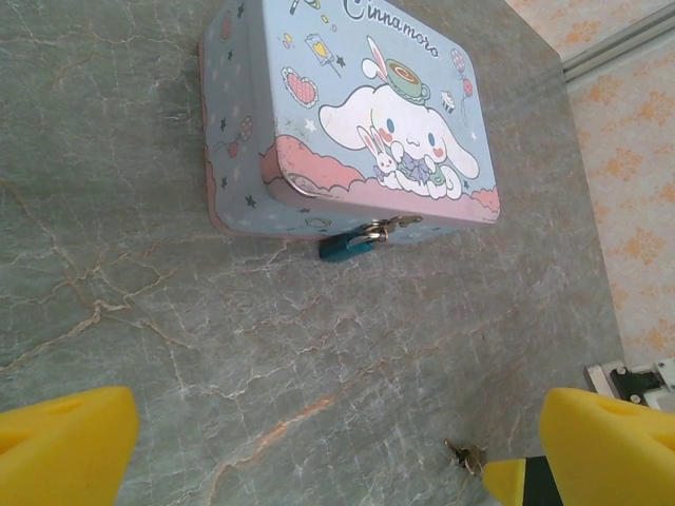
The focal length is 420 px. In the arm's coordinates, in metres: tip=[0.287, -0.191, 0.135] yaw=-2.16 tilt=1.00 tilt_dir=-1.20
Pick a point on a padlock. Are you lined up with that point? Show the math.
Padlock: pixel (345, 246)
Spot straight below the gripper: (153, 398)
Error right in the picture ~ 0.092 m
Error up in the picture ~ 0.086 m
Picture right, in the arm's axes = (cos(yaw), sin(yaw)) = (cos(-2.16), sin(-2.16)) = (-0.556, -0.831)
Picture up, in the arm's axes = (-sin(yaw), cos(yaw)) = (0.831, -0.556)
Move = error right * picture right + error up * picture up = 0.092 * (-0.556, -0.831) + 0.086 * (0.831, -0.556) = (0.020, -0.124) m
Goal = tip + move = (0.287, -0.191) + (0.020, -0.124) = (0.307, -0.315) m
Length of the move = sqrt(0.020**2 + (-0.124)**2) = 0.126 m
Lined up (within 0.02 m)? 0.126 >= 0.02, so no
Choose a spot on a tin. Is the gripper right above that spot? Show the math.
Tin: pixel (369, 117)
Spot straight below the gripper: (153, 398)
Error right in the picture ~ 0.063 m
Error up in the picture ~ 0.133 m
Picture right, in the arm's axes = (cos(yaw), sin(yaw)) = (cos(-2.16), sin(-2.16)) = (-0.556, -0.831)
Picture up, in the arm's axes = (-sin(yaw), cos(yaw)) = (0.831, -0.556)
Move = error right * picture right + error up * picture up = 0.063 * (-0.556, -0.831) + 0.133 * (0.831, -0.556) = (0.075, -0.126) m
Goal = tip + move = (0.287, -0.191) + (0.075, -0.126) = (0.362, -0.317) m
Length of the move = sqrt(0.075**2 + (-0.126)**2) = 0.147 m
Lined up (within 0.02 m)? 0.147 >= 0.02, so no
